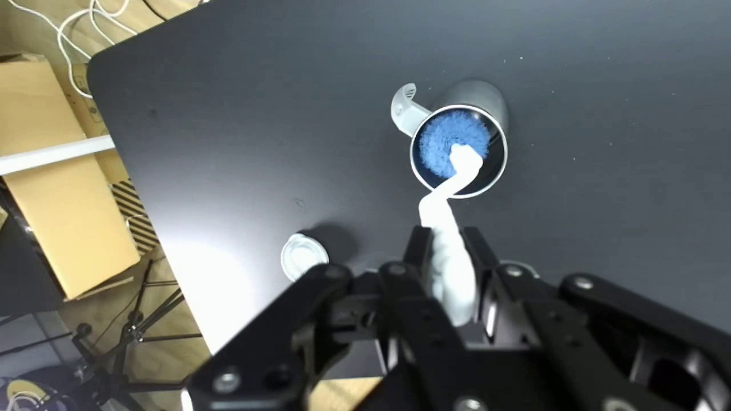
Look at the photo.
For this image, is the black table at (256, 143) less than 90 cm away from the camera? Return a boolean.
true
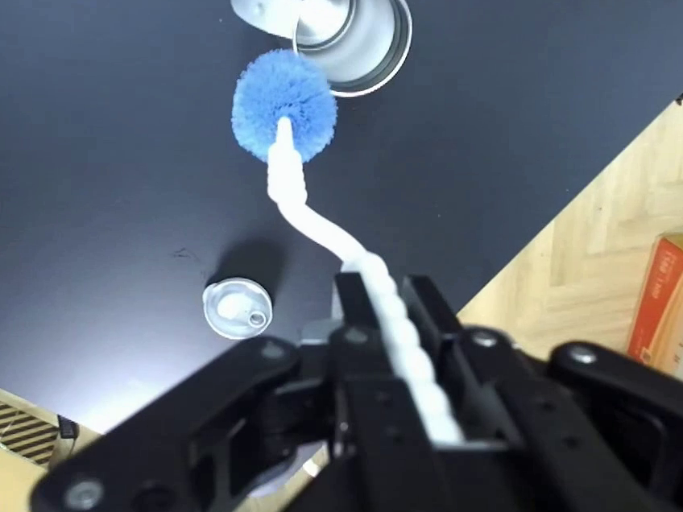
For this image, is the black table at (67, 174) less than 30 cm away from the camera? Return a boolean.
false
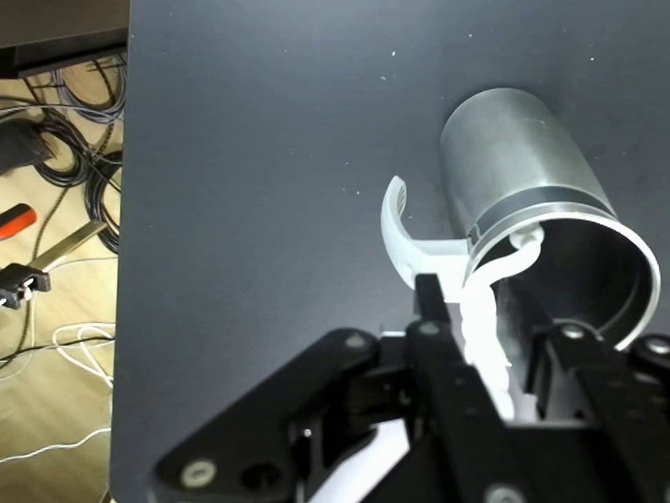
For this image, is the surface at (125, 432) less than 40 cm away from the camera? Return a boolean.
false
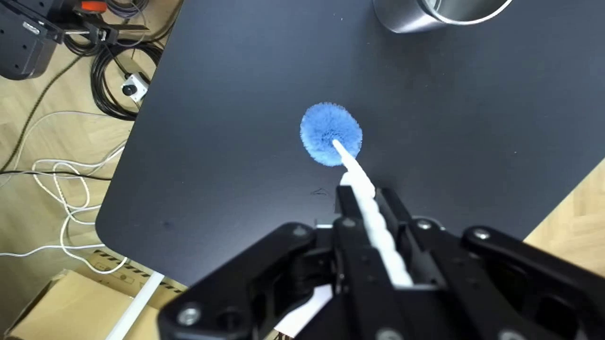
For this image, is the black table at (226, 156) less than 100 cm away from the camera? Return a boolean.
true
